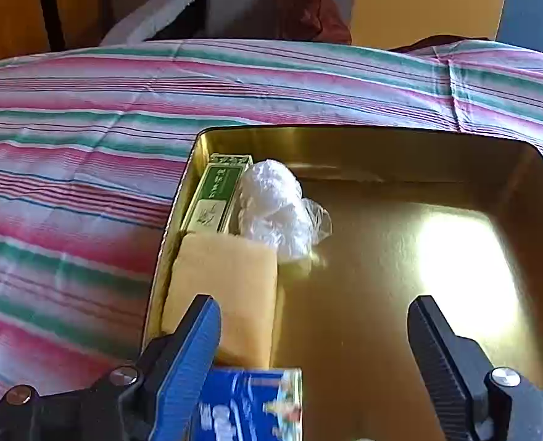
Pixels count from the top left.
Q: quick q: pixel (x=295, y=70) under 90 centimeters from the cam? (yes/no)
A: Yes
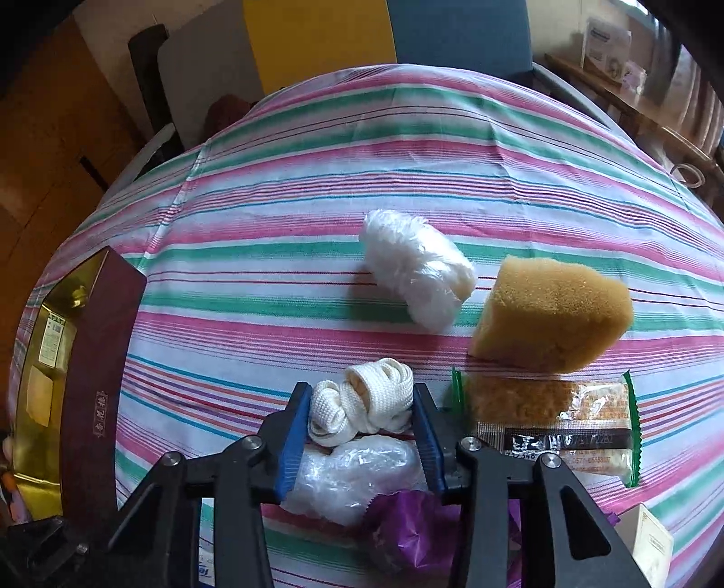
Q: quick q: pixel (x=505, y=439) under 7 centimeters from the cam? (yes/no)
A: No
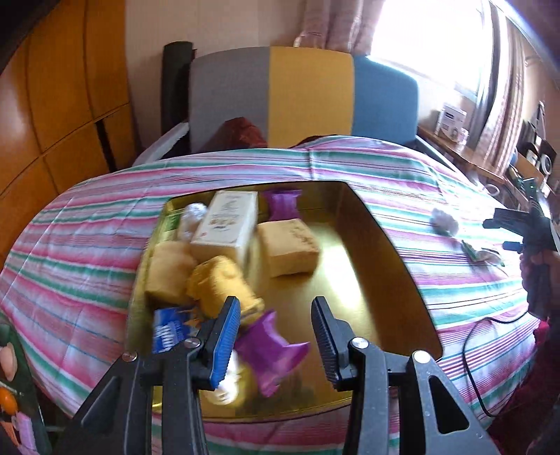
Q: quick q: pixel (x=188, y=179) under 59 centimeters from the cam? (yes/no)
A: Yes
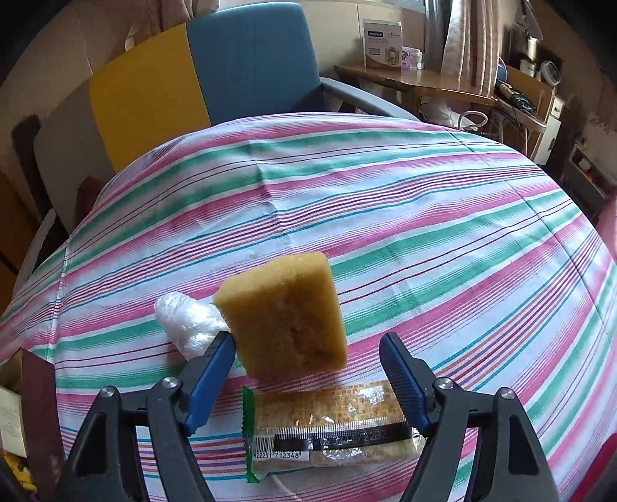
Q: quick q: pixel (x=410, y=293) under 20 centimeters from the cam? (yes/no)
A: Yes
